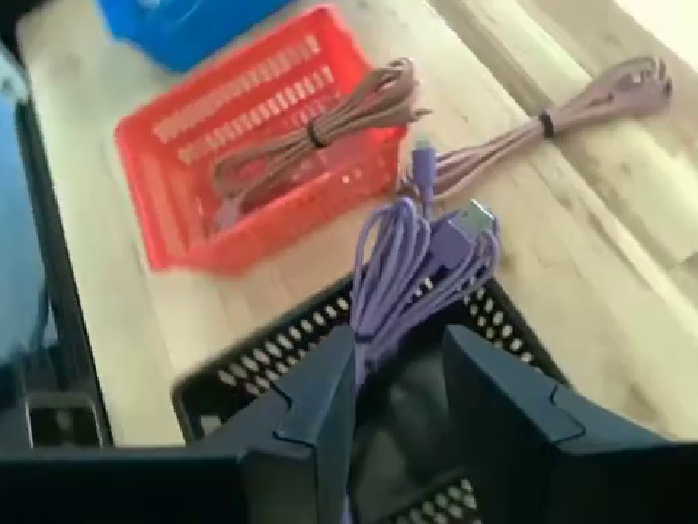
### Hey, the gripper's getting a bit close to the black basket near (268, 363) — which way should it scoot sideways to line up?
Left.

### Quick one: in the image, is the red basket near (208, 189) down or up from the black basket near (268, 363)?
Up.

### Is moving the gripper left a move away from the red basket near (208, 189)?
No.

